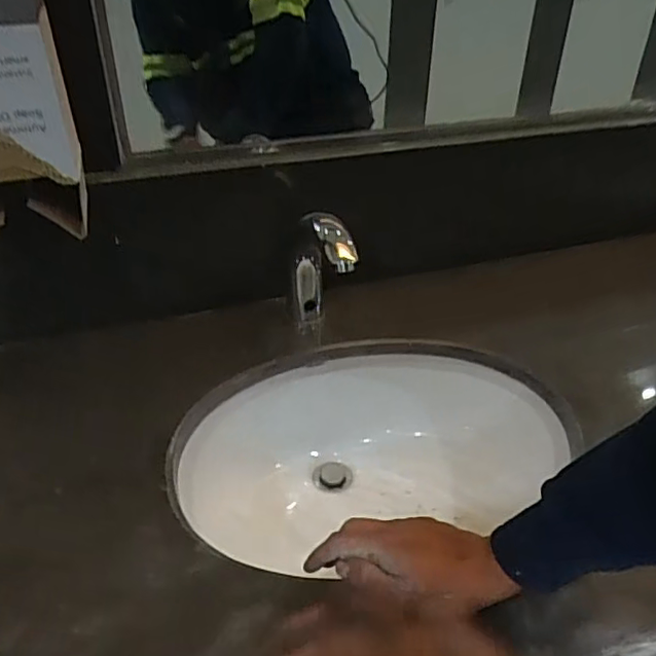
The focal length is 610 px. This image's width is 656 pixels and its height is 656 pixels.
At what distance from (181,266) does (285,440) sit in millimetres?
279

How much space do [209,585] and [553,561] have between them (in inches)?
10.72

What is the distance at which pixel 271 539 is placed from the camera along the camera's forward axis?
768 millimetres

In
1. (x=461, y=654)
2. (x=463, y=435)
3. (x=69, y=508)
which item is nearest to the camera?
(x=461, y=654)

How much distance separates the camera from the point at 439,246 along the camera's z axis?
1055 mm

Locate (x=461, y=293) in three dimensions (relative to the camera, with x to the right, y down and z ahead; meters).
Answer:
(0.214, -0.055, 0.978)

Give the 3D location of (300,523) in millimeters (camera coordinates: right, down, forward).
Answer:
(-33, 239, 739)

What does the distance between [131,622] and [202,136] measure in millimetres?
1230

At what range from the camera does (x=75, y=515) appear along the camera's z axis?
555 millimetres

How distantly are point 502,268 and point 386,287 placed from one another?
20.2 centimetres

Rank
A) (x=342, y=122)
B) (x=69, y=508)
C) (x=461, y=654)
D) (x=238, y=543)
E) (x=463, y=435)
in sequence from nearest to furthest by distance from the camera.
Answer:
(x=461, y=654) → (x=69, y=508) → (x=238, y=543) → (x=463, y=435) → (x=342, y=122)

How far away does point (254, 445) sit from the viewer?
81.0cm

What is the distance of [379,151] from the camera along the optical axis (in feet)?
2.71

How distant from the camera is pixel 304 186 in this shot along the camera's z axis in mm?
849

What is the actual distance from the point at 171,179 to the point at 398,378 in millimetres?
407

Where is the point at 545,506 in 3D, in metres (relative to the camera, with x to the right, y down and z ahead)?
(0.163, 0.134, 0.452)

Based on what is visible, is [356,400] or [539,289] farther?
[539,289]

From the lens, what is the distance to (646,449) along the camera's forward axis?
0.41 m

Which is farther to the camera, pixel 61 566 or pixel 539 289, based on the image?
pixel 539 289

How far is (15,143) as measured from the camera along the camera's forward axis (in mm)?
542

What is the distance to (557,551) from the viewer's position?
441mm

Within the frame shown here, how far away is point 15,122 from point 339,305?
1.689 ft

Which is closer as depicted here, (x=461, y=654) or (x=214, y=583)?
(x=461, y=654)
